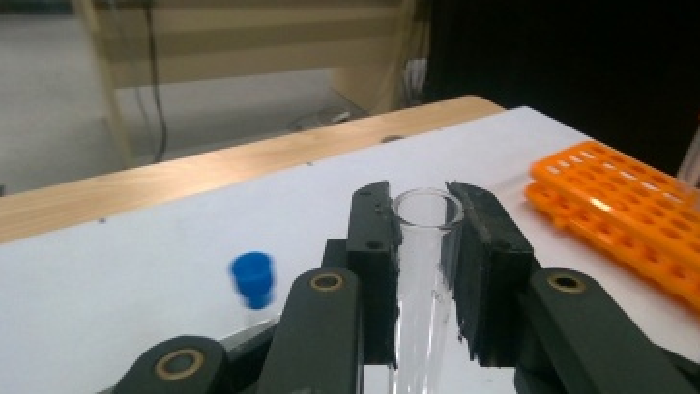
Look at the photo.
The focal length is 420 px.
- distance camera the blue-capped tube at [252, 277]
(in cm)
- About 15.7 cm
